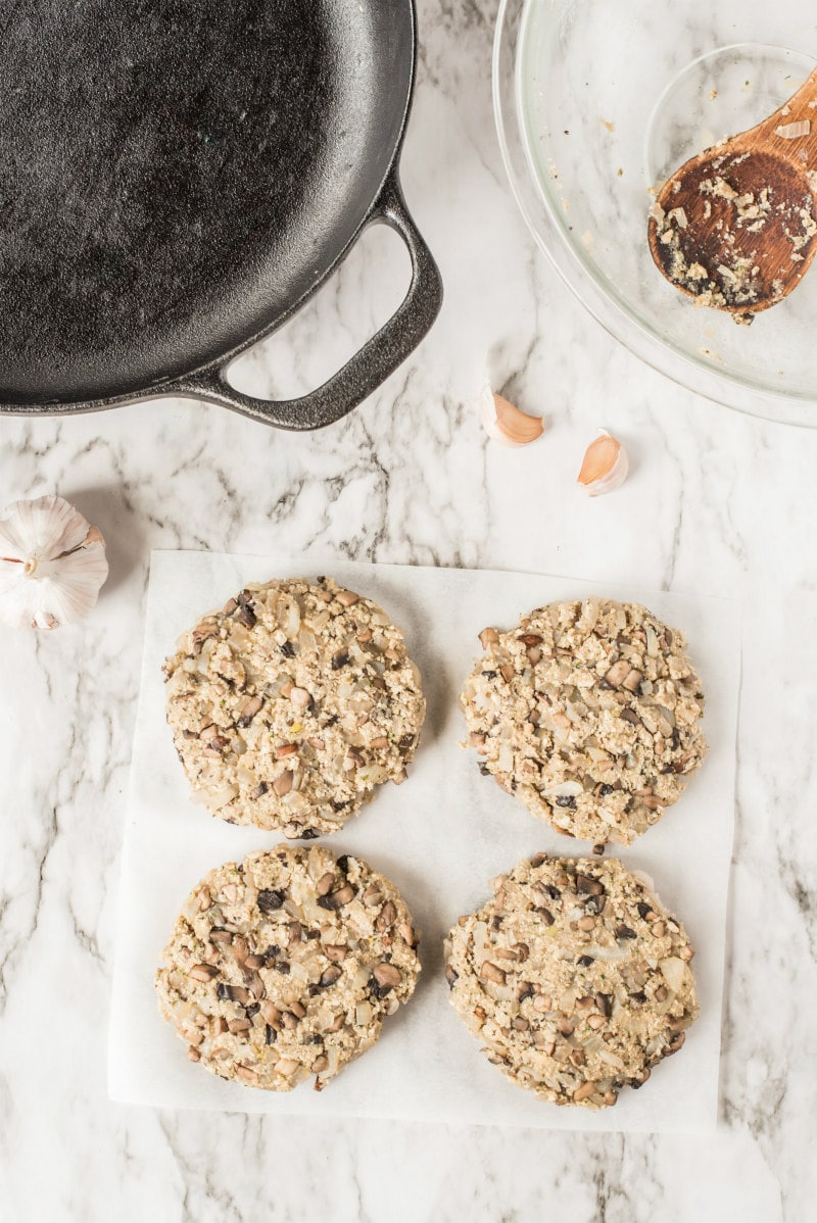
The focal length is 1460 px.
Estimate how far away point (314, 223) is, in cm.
61.6
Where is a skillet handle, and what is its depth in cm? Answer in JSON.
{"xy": [356, 365], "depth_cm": 56.8}
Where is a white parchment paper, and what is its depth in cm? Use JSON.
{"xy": [422, 855], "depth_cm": 64.2}
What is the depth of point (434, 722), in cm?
64.8
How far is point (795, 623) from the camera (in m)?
0.662
